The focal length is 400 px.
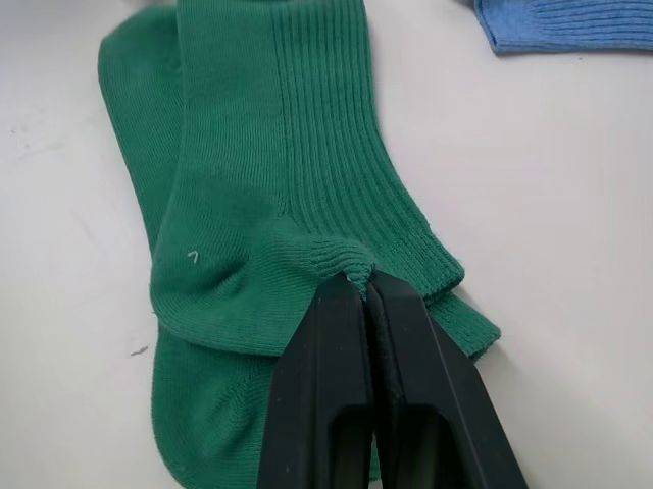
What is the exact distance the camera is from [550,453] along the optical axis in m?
0.115

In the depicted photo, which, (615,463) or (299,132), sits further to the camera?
(299,132)

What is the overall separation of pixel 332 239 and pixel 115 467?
0.089m

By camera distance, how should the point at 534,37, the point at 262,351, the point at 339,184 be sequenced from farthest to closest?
1. the point at 534,37
2. the point at 339,184
3. the point at 262,351

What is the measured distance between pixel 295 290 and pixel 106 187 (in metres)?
0.092

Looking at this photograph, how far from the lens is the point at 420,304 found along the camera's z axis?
7.5 centimetres

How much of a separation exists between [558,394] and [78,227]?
17.4 cm

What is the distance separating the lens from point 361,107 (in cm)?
16.3

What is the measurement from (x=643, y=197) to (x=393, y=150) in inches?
3.89

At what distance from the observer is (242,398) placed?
109mm

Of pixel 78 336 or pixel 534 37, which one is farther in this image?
pixel 534 37

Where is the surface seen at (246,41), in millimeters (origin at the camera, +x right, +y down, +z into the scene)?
(-33, -86, 168)

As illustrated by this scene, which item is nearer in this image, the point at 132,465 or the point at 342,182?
the point at 132,465

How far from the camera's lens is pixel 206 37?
0.167 meters

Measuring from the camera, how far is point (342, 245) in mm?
117

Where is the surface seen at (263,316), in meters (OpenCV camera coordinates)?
(-0.018, 0.021, 0.115)

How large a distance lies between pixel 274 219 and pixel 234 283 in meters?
0.026

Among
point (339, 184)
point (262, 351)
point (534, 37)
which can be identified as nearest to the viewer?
point (262, 351)

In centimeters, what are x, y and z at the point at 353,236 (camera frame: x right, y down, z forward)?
(0.9, -0.2, 13.2)

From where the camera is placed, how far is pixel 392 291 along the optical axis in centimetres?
7.9

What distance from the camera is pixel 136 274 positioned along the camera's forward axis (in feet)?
0.450

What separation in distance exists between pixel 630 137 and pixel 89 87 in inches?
9.29

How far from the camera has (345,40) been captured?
0.171 metres
